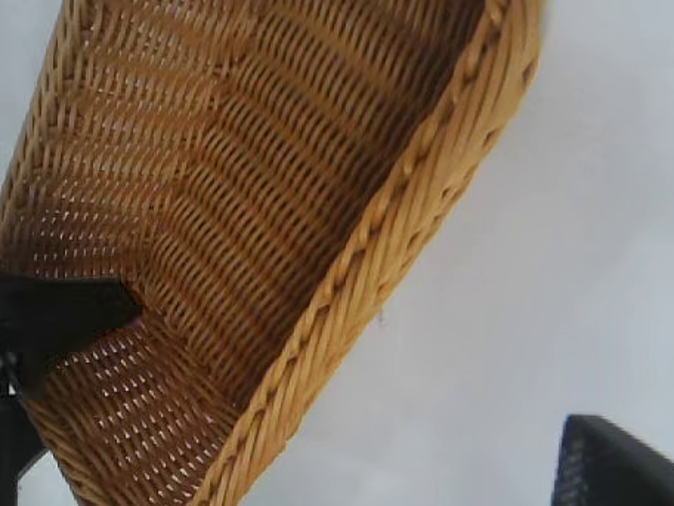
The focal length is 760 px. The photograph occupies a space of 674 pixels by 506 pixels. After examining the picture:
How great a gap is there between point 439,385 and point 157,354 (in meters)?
0.150

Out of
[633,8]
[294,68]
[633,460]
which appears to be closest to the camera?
[633,460]

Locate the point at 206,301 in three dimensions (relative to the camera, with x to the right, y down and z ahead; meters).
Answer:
(-0.064, 0.024, 0.369)

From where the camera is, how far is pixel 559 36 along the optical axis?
26.9cm

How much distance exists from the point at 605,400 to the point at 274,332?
0.145m

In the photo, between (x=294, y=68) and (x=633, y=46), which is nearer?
(x=633, y=46)

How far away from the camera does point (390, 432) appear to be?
1.024 ft

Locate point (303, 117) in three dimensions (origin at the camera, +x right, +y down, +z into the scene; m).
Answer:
(-0.015, -0.059, 0.331)

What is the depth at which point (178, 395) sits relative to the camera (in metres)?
0.359

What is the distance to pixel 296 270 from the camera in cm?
33.6

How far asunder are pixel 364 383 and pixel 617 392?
10.1 centimetres

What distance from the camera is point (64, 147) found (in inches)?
12.99

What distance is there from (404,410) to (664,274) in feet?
0.365

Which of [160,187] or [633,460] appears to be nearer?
[633,460]

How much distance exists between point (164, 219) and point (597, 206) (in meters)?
0.210

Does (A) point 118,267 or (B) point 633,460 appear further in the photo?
(A) point 118,267

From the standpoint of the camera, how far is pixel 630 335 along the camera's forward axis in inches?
10.15

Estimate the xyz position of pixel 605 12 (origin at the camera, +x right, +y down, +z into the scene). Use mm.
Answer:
(88, -80, 261)

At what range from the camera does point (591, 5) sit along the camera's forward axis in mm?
263

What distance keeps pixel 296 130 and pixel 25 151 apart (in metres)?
0.119

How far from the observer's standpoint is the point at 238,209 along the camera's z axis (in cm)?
35.5

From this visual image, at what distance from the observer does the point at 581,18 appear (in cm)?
26.5

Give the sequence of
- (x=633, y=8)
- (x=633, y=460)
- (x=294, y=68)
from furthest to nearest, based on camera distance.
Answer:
(x=294, y=68) > (x=633, y=8) > (x=633, y=460)
